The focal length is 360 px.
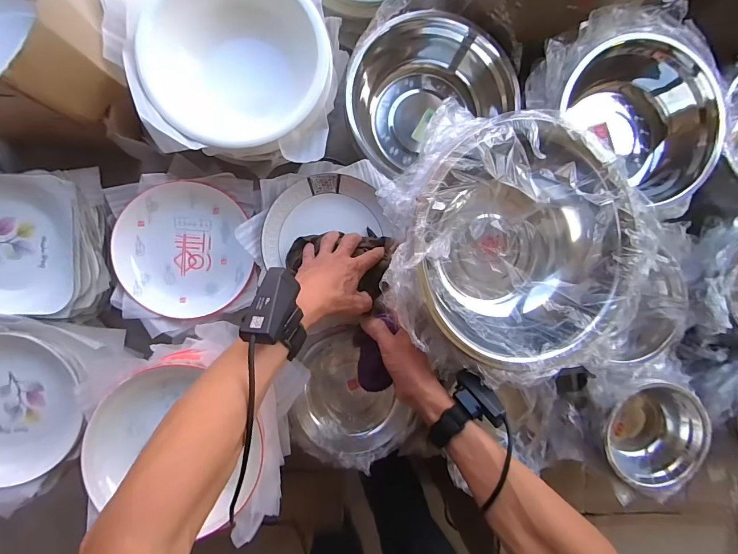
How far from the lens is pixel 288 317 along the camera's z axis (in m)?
0.338

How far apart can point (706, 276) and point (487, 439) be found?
0.480 meters

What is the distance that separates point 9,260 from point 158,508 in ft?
1.554

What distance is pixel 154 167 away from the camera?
628mm

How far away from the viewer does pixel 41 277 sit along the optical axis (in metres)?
0.500

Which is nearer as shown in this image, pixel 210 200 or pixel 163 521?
pixel 163 521

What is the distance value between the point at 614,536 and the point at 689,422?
2.259 ft

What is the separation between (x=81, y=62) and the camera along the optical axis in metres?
0.442

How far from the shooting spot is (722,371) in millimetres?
613

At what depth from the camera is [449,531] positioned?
0.901 m

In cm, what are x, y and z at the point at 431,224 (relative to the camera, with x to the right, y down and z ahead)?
(6.6, -5.5, 38.5)

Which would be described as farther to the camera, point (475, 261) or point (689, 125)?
point (689, 125)

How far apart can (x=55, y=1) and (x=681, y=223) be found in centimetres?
89.2

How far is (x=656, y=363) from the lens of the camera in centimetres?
58.4

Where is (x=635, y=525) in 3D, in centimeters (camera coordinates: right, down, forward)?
(72.8, 67.8, 99.0)

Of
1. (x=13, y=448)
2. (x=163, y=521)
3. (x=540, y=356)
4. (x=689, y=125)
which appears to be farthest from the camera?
(x=689, y=125)

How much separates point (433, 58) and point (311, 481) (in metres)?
0.829

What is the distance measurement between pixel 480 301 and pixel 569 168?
0.613 ft

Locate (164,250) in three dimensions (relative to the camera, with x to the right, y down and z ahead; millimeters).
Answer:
(-317, -41, 562)

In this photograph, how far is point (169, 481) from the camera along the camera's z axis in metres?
0.244

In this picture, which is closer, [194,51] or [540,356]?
[540,356]

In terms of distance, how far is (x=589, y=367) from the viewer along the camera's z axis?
0.559 m

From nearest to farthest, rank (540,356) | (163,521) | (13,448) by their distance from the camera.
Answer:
(163,521)
(540,356)
(13,448)
